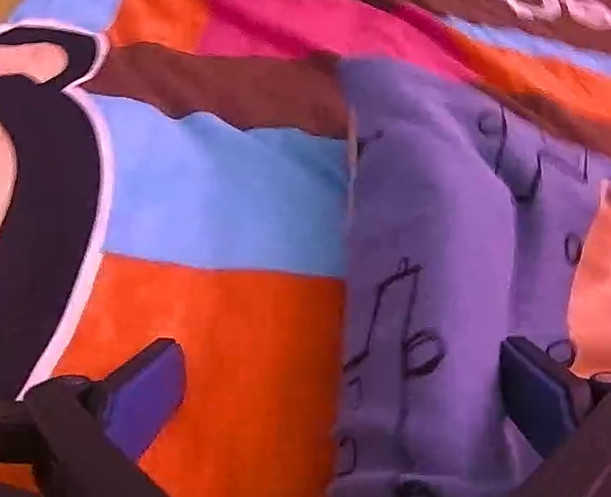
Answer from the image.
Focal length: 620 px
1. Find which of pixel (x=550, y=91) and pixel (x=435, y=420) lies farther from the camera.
pixel (x=550, y=91)
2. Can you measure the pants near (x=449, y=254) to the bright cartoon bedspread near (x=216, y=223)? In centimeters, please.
About 9.1 cm apart.
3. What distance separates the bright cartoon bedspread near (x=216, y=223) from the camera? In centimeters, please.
Estimated at 21.2 cm.
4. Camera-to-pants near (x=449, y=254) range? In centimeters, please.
Depth: 15.1 cm.
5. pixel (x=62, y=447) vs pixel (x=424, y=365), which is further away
pixel (x=424, y=365)
